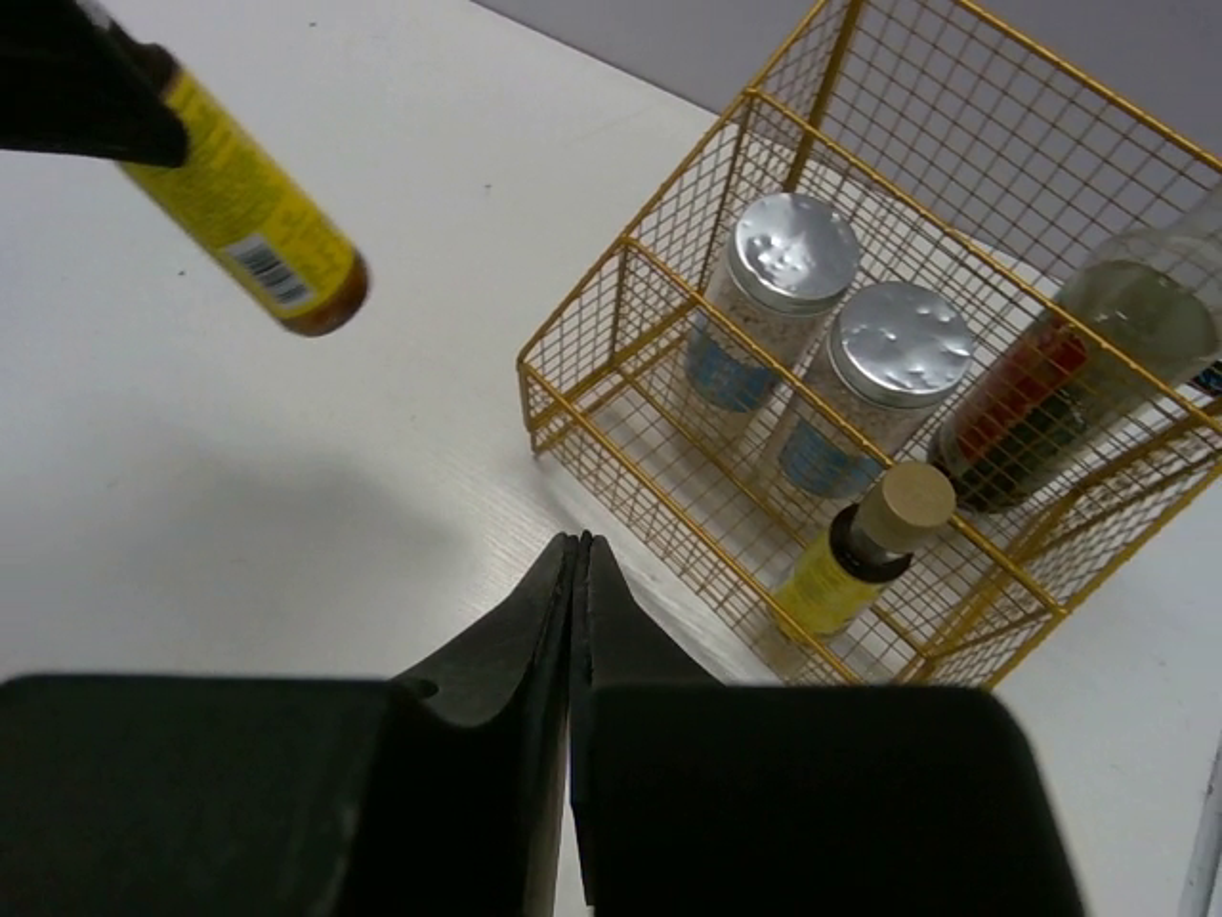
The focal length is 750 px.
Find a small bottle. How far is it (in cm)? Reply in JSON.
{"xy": [854, 558], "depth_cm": 31.4}
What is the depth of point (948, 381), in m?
0.304
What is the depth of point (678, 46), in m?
0.580
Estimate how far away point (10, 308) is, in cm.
51.4
